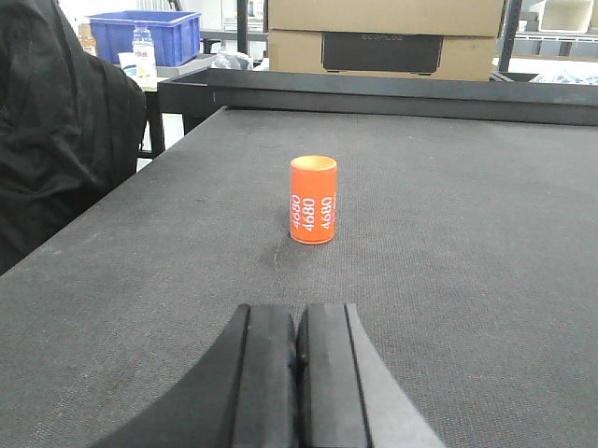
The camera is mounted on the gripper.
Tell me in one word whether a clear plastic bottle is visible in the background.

Yes

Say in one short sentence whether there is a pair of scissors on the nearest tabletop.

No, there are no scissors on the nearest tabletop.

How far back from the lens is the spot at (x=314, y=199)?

0.435 m.

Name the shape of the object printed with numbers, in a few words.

An upright cylinder

